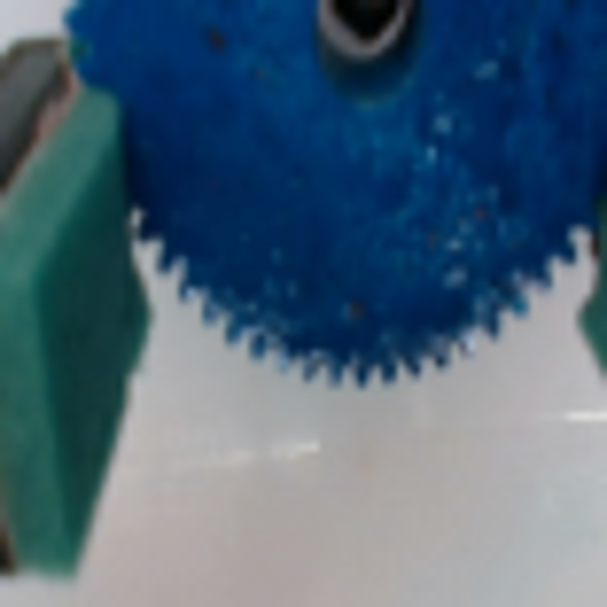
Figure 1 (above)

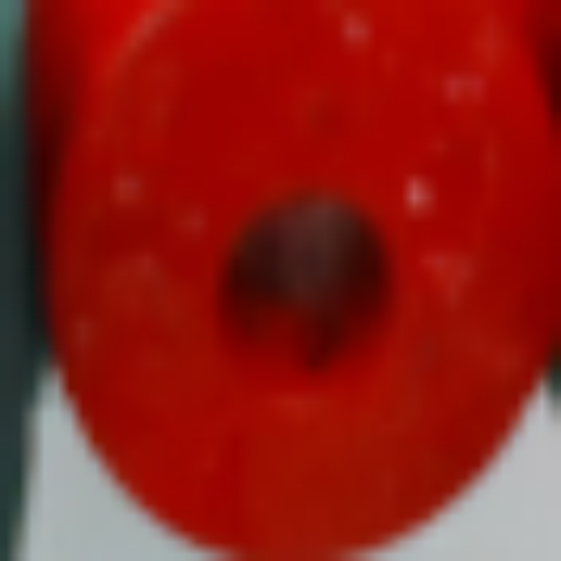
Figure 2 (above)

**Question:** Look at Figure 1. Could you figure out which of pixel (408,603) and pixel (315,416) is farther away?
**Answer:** Pixel (408,603)

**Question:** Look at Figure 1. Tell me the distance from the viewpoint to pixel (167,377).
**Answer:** About 300 mm

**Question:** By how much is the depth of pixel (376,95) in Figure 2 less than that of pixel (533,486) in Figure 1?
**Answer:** 242 mm

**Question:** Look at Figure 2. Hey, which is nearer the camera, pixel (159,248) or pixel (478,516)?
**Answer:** Pixel (159,248)

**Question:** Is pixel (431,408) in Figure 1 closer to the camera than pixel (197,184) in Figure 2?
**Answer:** No

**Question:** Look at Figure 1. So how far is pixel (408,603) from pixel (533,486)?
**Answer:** About 113 mm

